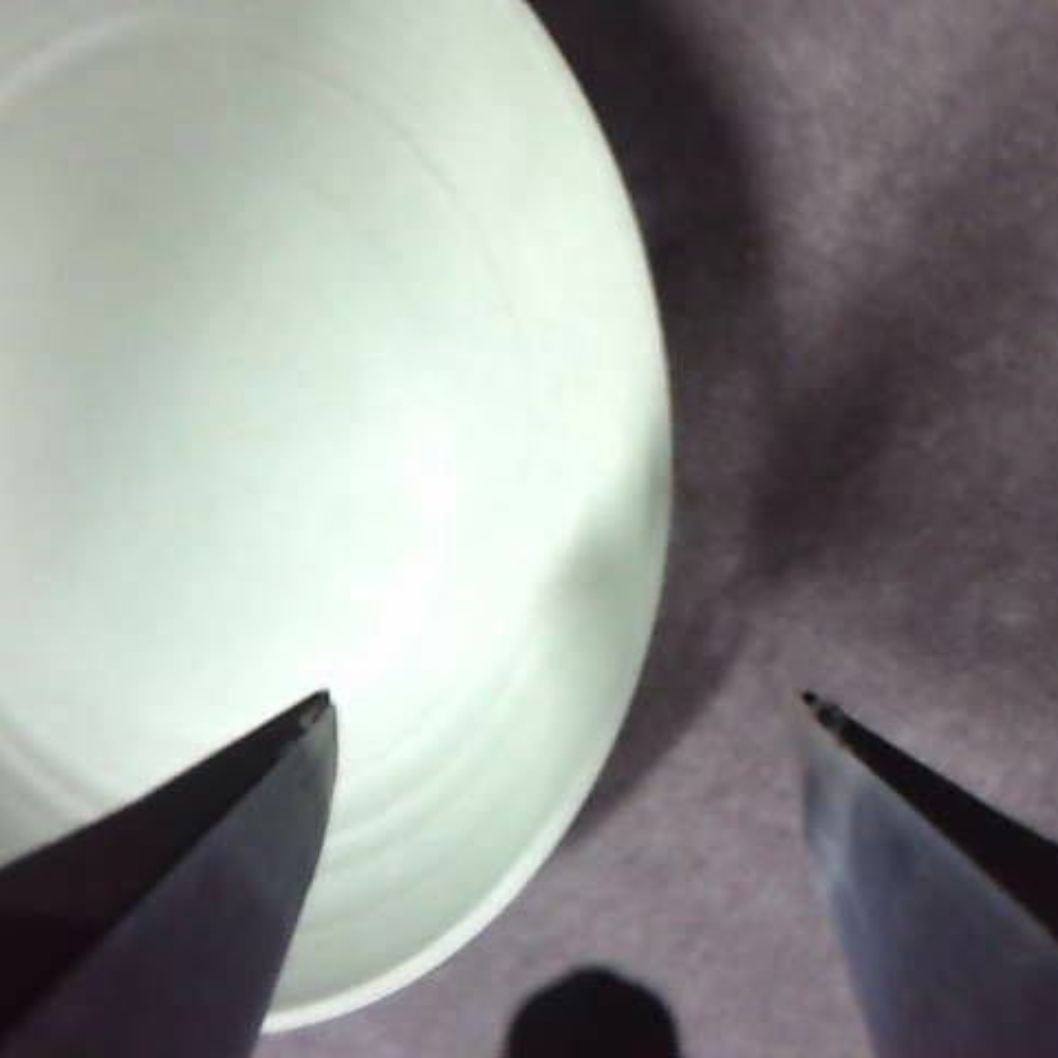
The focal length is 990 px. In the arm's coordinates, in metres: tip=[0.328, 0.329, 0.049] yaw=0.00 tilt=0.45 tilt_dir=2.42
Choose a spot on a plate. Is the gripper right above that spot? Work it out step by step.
Plate: pixel (265, 402)
Going straight down, the gripper lands at: (599, 702)
Offset right in the image ~ -0.068 m
Offset up in the image ~ 0.043 m
Image right, in the arm's axes = (cos(yaw), sin(yaw)) = (cos(0.00), sin(0.00)) = (1.000, 0.000)
Image up, in the arm's axes = (-sin(yaw), cos(yaw)) = (0.000, 1.000)
Move = offset right * image right + offset up * image up = -0.068 * (1.000, 0.000) + 0.043 * (0.000, 1.000) = (-0.068, 0.043) m
Target = tip + move = (0.328, 0.329) + (-0.068, 0.043) = (0.260, 0.372) m
Length of the move = sqrt((-0.068)**2 + 0.043**2) = 0.080 m
Lined up (within 0.02 m)? 0.080 >= 0.02, so no
